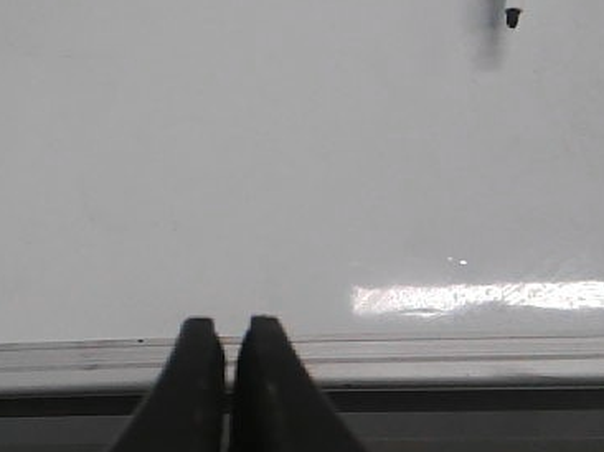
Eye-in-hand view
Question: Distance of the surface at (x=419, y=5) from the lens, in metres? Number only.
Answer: 0.354

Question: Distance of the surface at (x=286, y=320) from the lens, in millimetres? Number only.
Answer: 333

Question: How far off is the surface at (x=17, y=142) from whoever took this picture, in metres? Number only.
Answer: 0.343

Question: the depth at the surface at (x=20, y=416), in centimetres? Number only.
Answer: 34.1

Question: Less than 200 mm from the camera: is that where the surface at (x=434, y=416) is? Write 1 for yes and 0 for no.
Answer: 0

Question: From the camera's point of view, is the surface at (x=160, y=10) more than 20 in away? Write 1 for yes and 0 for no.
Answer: 0

